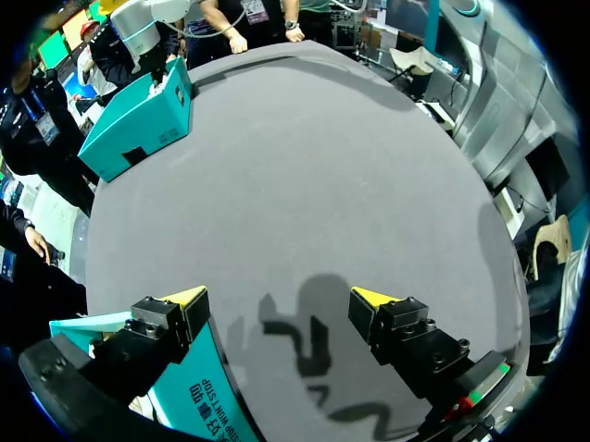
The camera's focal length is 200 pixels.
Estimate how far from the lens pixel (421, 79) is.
1.345 m
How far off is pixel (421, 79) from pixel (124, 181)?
2.510 m
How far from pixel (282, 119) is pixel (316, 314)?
0.374 m
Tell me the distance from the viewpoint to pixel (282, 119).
0.381 m
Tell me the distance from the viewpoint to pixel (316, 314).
0.228 m
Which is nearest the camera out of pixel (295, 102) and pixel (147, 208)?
Pixel (147, 208)
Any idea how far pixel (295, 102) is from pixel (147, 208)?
0.406 m
